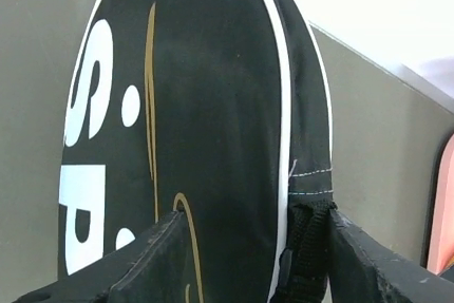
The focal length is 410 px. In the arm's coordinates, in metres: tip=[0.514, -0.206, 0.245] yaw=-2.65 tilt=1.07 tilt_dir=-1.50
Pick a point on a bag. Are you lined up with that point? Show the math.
Bag: at (199, 115)
Spot straight below the gripper: (255, 221)
Error right in the picture: about -0.008 m
Error up in the picture: about 0.043 m
Picture right, in the arm's axes = (cos(yaw), sin(yaw)) = (cos(-2.65), sin(-2.65)) = (-0.882, -0.472)
Picture up, in the arm's axes = (-sin(yaw), cos(yaw)) = (0.472, -0.882)
Move = error right * picture right + error up * picture up = -0.008 * (-0.882, -0.472) + 0.043 * (0.472, -0.882) = (0.027, -0.034) m
New position = tip + move = (0.514, -0.206) + (0.027, -0.034) = (0.541, -0.240) m
Length of the move = sqrt(0.027^2 + (-0.034)^2) = 0.043 m
Lined up (within 0.02 m)? 0.043 >= 0.02, so no
